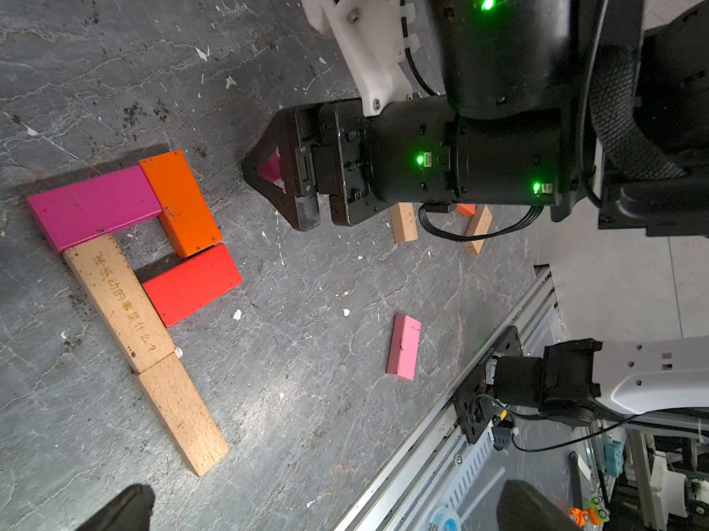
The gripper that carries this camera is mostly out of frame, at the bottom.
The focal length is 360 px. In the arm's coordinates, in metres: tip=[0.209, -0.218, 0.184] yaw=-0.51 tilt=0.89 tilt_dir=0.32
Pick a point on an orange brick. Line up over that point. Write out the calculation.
Orange brick: at (188, 221)
Where the gripper would land: (151, 424)
Error right in the image ~ 0.010 m
Error up in the image ~ 0.122 m
Image right, in the arm's axes = (cos(yaw), sin(yaw)) = (cos(-0.51), sin(-0.51)) = (0.873, -0.488)
Image up, in the arm's axes = (-sin(yaw), cos(yaw)) = (0.488, 0.873)
Move = error right * image right + error up * image up = 0.010 * (0.873, -0.488) + 0.122 * (0.488, 0.873) = (0.068, 0.102) m
Goal = tip + move = (0.209, -0.218) + (0.068, 0.102) = (0.277, -0.116) m
Distance to move = sqrt(0.068**2 + 0.102**2) = 0.123 m
Lined up before the move (within 0.02 m)? 0.123 >= 0.02, so no
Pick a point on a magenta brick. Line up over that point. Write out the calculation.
Magenta brick: at (85, 209)
Where the gripper would land: (151, 424)
Error right in the image ~ -0.046 m
Error up in the image ~ 0.114 m
Image right, in the arm's axes = (cos(yaw), sin(yaw)) = (cos(-0.51), sin(-0.51)) = (0.873, -0.488)
Image up, in the arm's axes = (-sin(yaw), cos(yaw)) = (0.488, 0.873)
Move = error right * image right + error up * image up = -0.046 * (0.873, -0.488) + 0.114 * (0.488, 0.873) = (0.015, 0.122) m
Goal = tip + move = (0.209, -0.218) + (0.015, 0.122) = (0.224, -0.096) m
Distance to move = sqrt(0.015**2 + 0.122**2) = 0.123 m
Lined up before the move (within 0.02 m)? 0.123 >= 0.02, so no
